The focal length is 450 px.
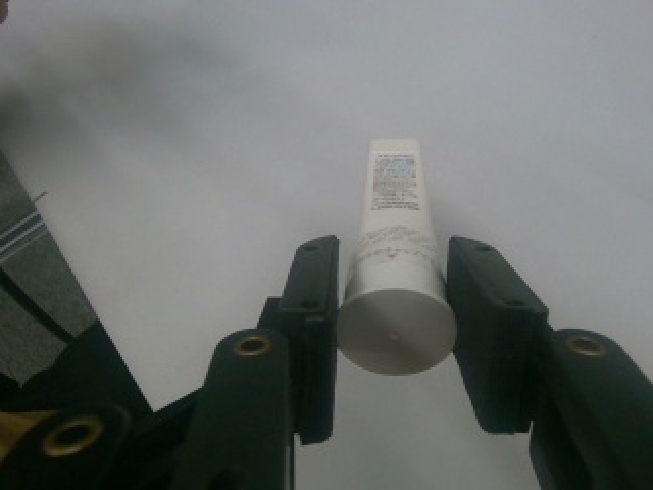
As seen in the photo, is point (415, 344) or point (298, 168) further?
point (298, 168)

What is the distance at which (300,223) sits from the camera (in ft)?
0.692

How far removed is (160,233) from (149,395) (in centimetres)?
7.8

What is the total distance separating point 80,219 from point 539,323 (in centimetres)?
23.2

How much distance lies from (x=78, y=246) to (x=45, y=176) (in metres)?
0.058

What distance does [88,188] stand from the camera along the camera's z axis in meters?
0.245

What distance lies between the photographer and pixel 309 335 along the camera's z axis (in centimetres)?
7.5

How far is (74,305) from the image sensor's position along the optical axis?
103.2cm

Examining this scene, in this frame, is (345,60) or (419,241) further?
(345,60)

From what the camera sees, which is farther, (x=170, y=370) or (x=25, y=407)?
(x=25, y=407)

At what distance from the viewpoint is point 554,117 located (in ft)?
0.710

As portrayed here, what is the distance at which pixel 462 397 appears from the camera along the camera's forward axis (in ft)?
0.527

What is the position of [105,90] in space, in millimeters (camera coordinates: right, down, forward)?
(-139, -97, 284)

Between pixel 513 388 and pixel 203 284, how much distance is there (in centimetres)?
15.6

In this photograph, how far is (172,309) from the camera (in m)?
0.200

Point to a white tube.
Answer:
(394, 199)

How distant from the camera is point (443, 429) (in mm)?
157

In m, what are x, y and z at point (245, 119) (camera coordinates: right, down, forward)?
(-0.045, -0.071, 0.252)
